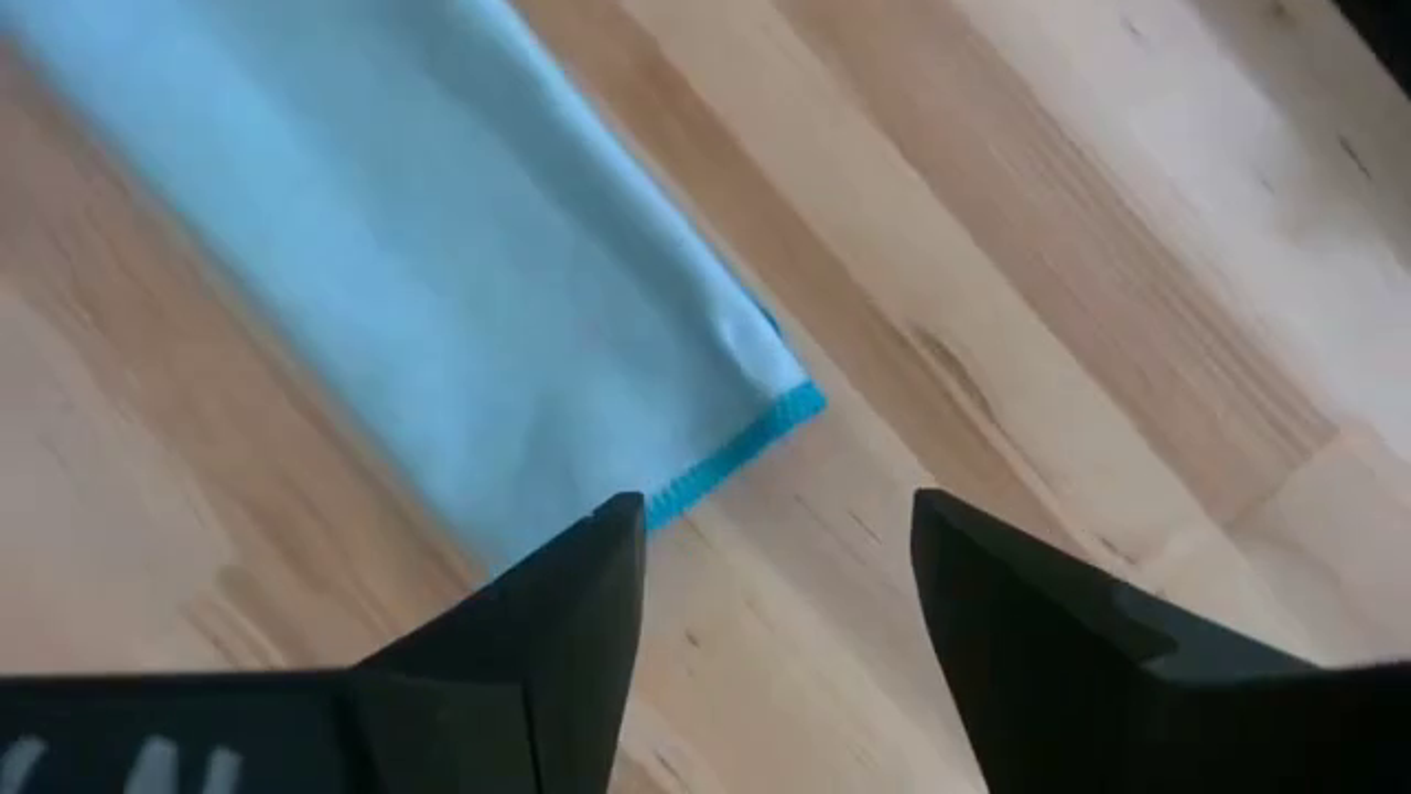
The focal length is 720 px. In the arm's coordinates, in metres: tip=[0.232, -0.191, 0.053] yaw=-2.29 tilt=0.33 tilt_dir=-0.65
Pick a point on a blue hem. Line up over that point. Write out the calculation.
Blue hem: pixel (801, 400)
Where the gripper would land: (769, 471)
Error right in the image: about 0.008 m
Error up in the image: about 0.017 m
Image right, in the arm's axes = (cos(yaw), sin(yaw)) = (cos(-2.29), sin(-2.29)) = (-0.659, -0.752)
Image up, in the arm's axes = (-sin(yaw), cos(yaw)) = (0.752, -0.659)
Move = error right * image right + error up * image up = 0.008 * (-0.659, -0.752) + 0.017 * (0.752, -0.659) = (0.008, -0.017) m
New position = tip + move = (0.232, -0.191) + (0.008, -0.017) = (0.240, -0.208) m
Length of the move = sqrt(0.008^2 + (-0.017)^2) = 0.019 m
Lined up already (within 0.02 m)? 0.019 < 0.02, so yes
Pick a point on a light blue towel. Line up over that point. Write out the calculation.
Light blue towel: pixel (364, 135)
Where the gripper would land: (769, 471)
Error right in the image: about -0.097 m
Error up in the image: about 0.081 m
Image right, in the arm's axes = (cos(yaw), sin(yaw)) = (cos(-2.29), sin(-2.29)) = (-0.659, -0.752)
Image up, in the arm's axes = (-sin(yaw), cos(yaw)) = (0.752, -0.659)
Move = error right * image right + error up * image up = -0.097 * (-0.659, -0.752) + 0.081 * (0.752, -0.659) = (0.125, 0.020) m
New position = tip + move = (0.232, -0.191) + (0.125, 0.020) = (0.357, -0.171) m
Length of the move = sqrt(0.125^2 + 0.020^2) = 0.127 m
Lined up already (within 0.02 m)? 0.127 >= 0.02, so no
